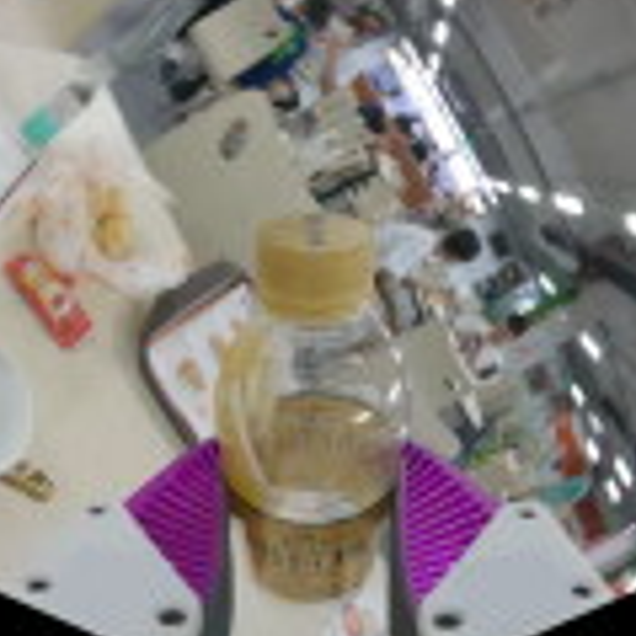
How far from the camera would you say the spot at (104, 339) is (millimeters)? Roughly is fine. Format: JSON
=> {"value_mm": 379}
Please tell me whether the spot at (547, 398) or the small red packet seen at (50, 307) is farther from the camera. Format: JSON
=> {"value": "spot at (547, 398)"}
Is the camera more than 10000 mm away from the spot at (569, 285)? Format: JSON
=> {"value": false}
